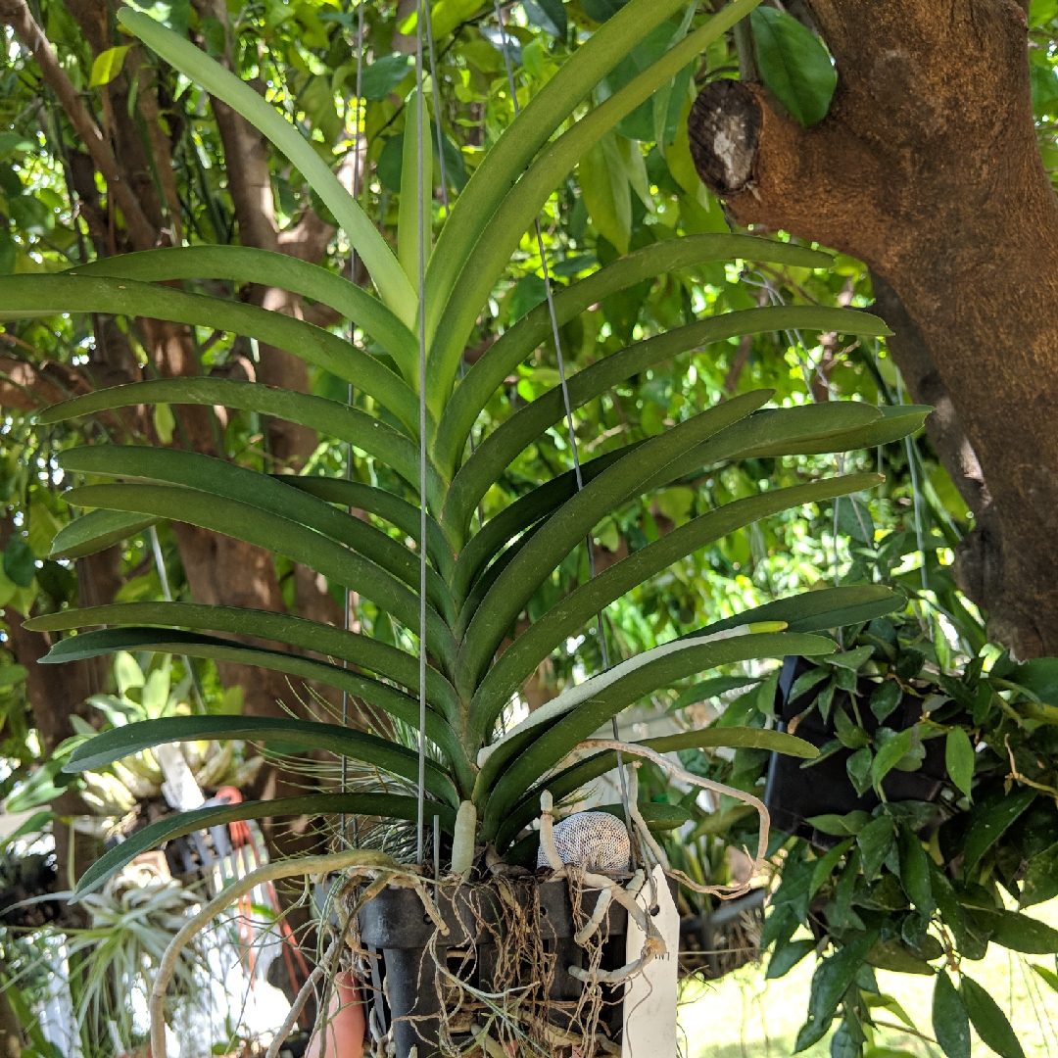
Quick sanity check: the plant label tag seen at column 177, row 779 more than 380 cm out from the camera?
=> no
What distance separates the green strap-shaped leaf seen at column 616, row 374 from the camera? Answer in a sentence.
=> It's about 111 cm away.
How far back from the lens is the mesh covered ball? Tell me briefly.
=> Depth: 101 cm.
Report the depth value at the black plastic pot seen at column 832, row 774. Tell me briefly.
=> Close to 135 cm.
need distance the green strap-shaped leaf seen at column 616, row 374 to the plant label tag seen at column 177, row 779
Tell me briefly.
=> Roughly 77 cm in a straight line.
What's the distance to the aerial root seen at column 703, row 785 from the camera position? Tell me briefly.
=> 98 cm.
